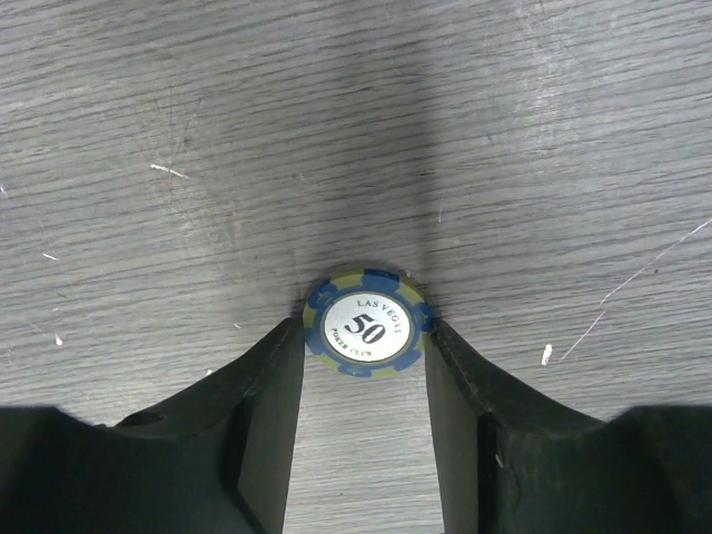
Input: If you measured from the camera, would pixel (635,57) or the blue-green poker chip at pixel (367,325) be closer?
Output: Pixel (635,57) is closer.
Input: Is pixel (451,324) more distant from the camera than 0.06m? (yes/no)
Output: Yes.
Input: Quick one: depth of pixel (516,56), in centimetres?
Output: The depth is 10.8cm.
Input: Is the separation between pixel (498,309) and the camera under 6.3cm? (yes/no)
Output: No.
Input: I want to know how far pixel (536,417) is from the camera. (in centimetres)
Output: Depth: 7.2cm.
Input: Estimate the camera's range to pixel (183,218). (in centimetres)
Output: Approximately 13.5cm.
